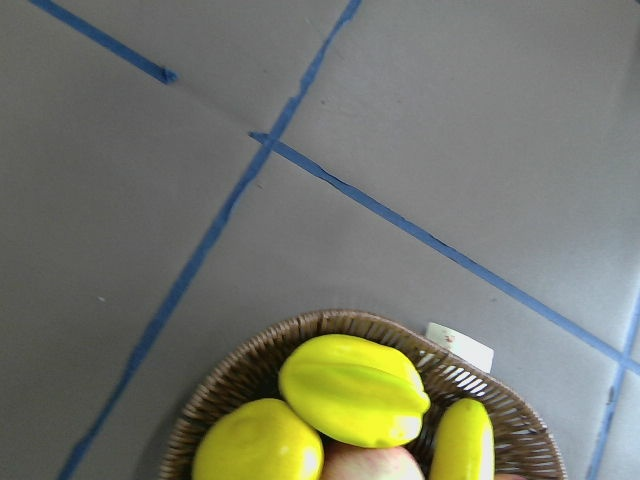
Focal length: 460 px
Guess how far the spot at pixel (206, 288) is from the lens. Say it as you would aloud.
thirty-four centimetres
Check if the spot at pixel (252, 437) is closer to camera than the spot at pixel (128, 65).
yes
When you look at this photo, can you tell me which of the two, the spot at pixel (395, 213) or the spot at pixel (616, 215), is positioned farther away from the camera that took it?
the spot at pixel (616, 215)
